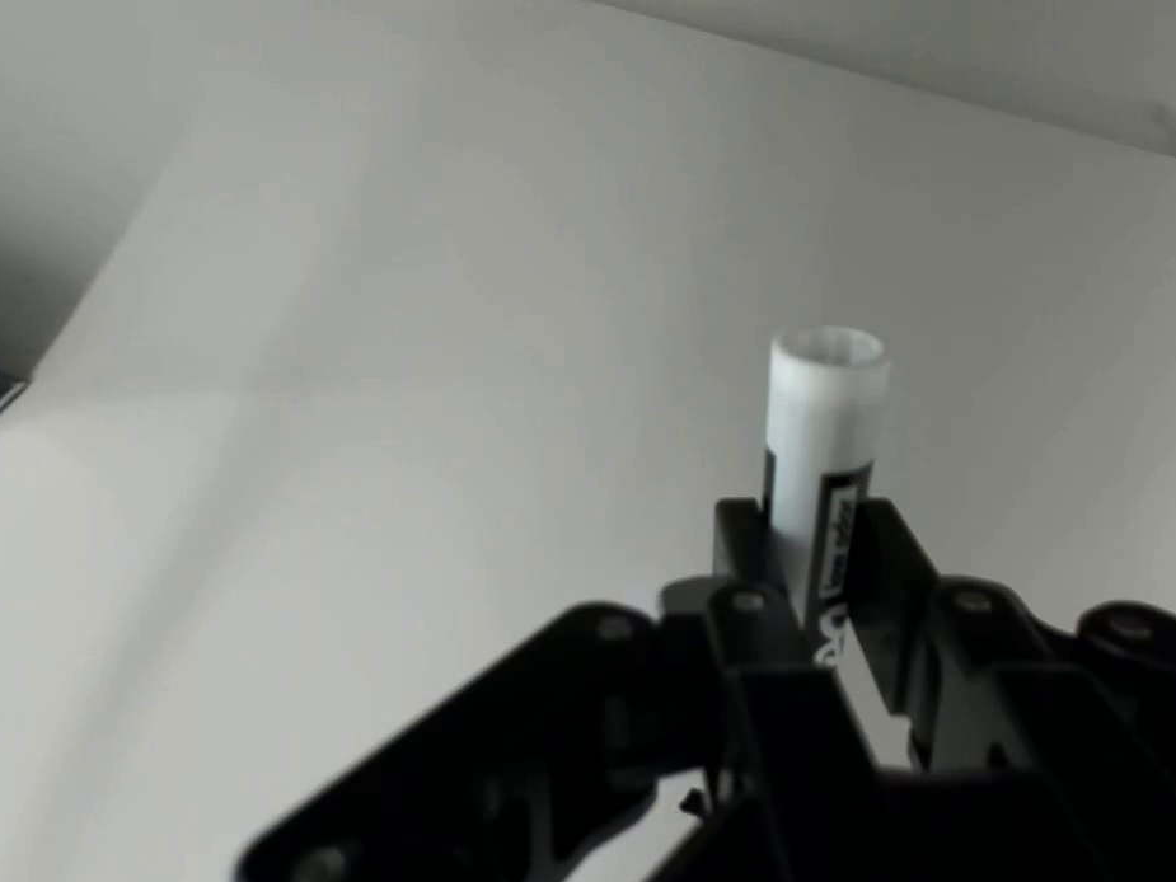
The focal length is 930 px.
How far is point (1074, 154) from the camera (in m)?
0.347
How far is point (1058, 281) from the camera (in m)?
0.311
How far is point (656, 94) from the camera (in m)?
0.358
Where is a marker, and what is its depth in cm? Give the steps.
Location: (832, 366)
Opposite edges: (764, 491), (861, 498)
Apparent size = √((861 − 764)² + (498 − 491)²) = 97 px
Physical size ≈ 1.6 cm
Distance = focal length × physical size ÷ apparent size = 930 × 1.6 ÷ 97 = 15.3 cm
